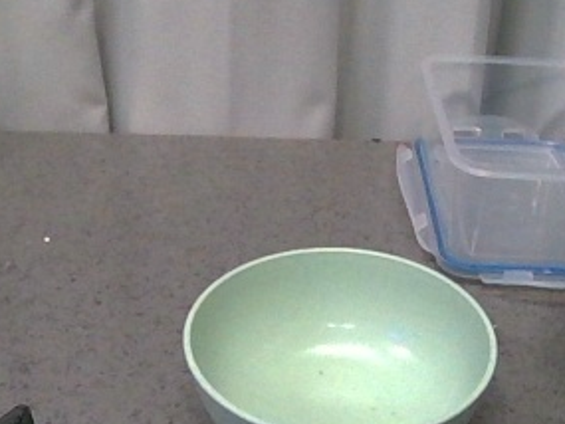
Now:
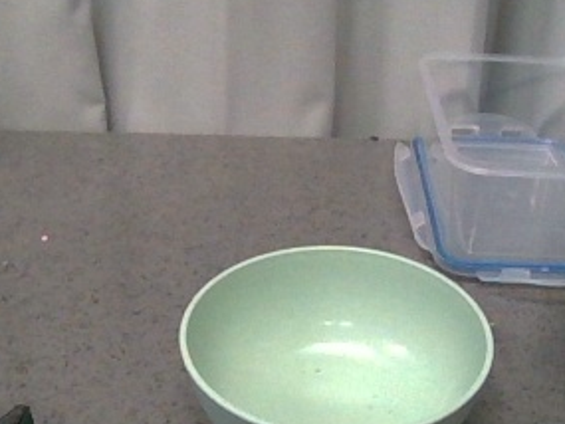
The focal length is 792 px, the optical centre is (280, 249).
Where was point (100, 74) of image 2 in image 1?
[102, 75]
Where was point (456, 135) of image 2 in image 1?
[459, 137]
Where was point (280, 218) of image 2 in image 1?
[282, 220]
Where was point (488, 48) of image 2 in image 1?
[490, 50]
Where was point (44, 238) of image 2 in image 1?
[46, 239]
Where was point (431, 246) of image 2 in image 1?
[433, 248]
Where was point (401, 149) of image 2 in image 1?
[403, 151]
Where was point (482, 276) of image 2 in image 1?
[485, 278]
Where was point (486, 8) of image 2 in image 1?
[488, 10]
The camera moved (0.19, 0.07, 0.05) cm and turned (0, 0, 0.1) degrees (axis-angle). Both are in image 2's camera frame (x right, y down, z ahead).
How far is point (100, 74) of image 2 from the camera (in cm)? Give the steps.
Match in image 1: (102, 75)
Lens distortion: small
Corrected for the turn = (102, 75) rotated by (0, 0, -0.1) degrees = (102, 75)
Parallax in x = 102 - 100 = 2 px, too small to triangulate
Depth ~ 68.3 cm
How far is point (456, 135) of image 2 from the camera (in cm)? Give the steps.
Match in image 1: (459, 137)
Lens distortion: small
Corrected for the turn = (459, 137) rotated by (0, 0, -0.1) degrees = (459, 137)
Parallax in x = 459 - 456 = 3 px, too small to triangulate
Depth ~ 67.9 cm
